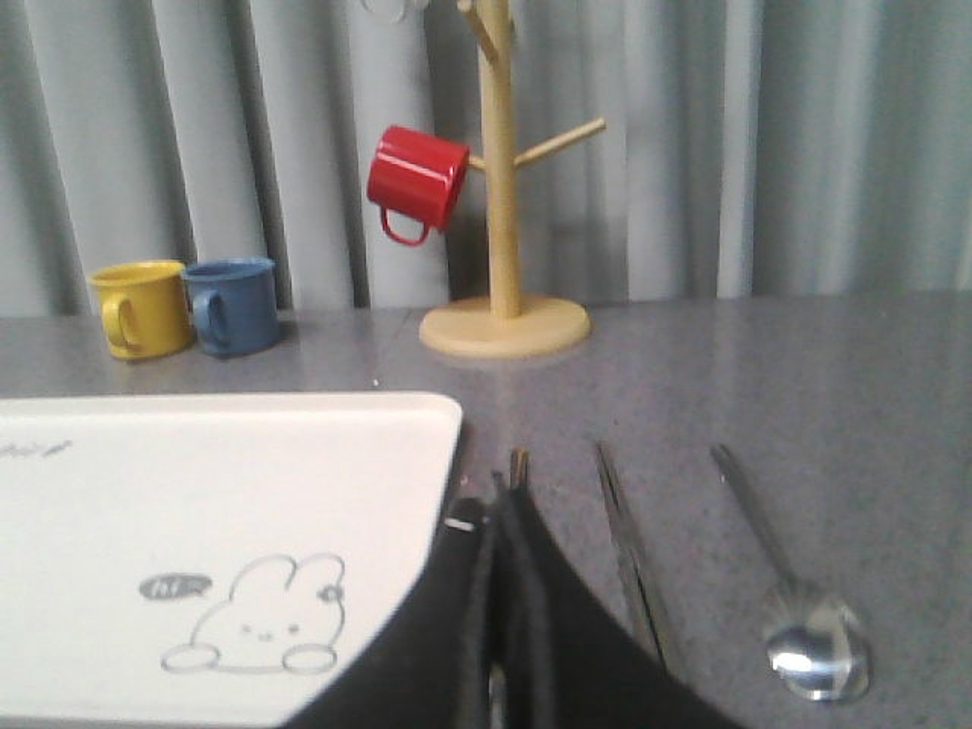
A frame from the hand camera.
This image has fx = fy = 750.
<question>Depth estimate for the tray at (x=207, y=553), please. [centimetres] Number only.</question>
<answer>34.8</answer>
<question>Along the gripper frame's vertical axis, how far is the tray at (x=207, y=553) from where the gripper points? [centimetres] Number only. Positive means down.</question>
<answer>14.1</answer>
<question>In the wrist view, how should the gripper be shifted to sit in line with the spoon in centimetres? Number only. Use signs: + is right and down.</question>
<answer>[12.0, 12.9]</answer>
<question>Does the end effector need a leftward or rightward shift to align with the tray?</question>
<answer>left</answer>
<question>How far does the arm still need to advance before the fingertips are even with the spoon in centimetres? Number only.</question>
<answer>12.7</answer>
